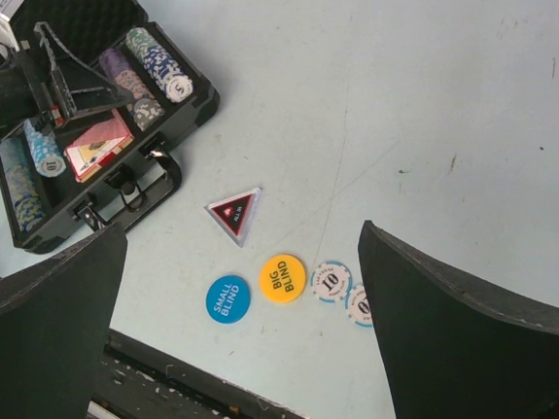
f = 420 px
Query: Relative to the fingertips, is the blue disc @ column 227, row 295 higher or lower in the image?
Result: Lower.
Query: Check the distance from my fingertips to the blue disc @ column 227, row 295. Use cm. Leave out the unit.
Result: 31.4
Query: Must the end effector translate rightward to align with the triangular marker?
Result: No.
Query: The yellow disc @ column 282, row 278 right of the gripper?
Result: Yes.
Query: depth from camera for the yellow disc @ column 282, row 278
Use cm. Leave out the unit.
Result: 43.0
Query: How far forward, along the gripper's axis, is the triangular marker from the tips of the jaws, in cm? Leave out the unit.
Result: 20.7
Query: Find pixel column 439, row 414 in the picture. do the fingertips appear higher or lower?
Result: Higher.
